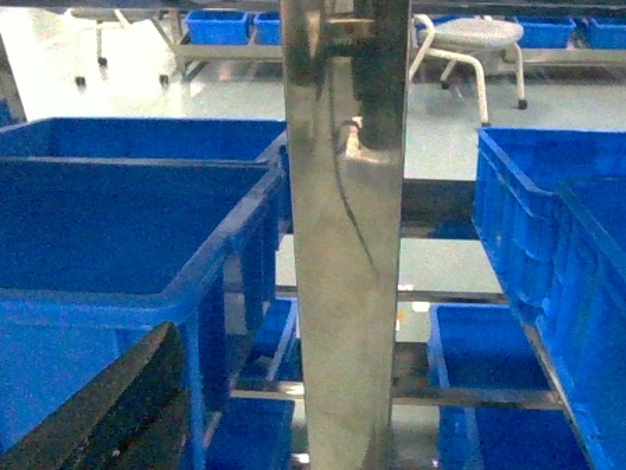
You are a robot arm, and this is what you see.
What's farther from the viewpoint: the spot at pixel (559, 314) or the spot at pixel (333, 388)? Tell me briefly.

That's the spot at pixel (559, 314).

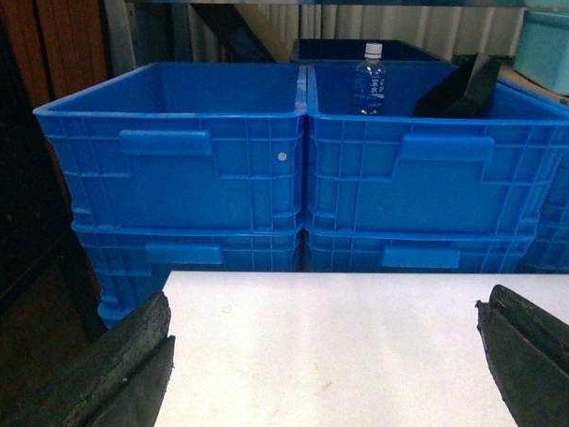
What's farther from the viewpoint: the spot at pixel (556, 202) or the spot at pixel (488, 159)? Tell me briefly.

That's the spot at pixel (556, 202).

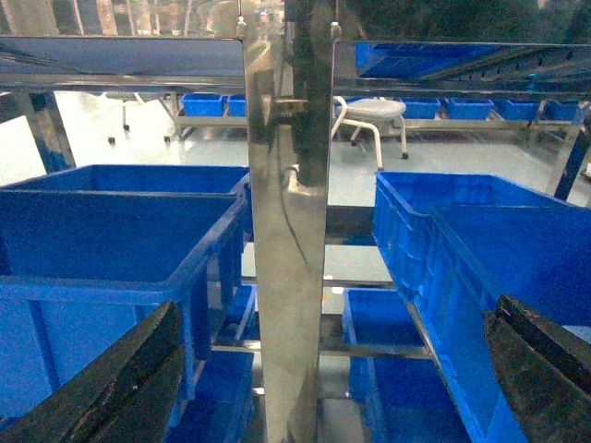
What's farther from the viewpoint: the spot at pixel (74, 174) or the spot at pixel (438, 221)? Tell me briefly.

That's the spot at pixel (74, 174).

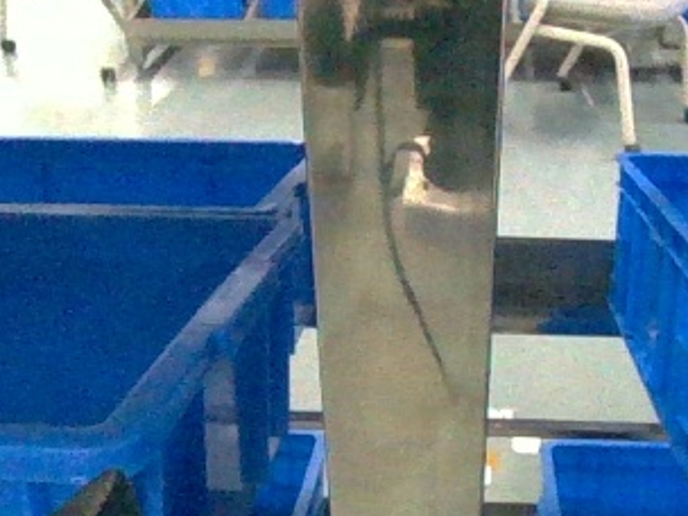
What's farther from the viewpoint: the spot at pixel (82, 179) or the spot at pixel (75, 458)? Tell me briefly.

That's the spot at pixel (82, 179).

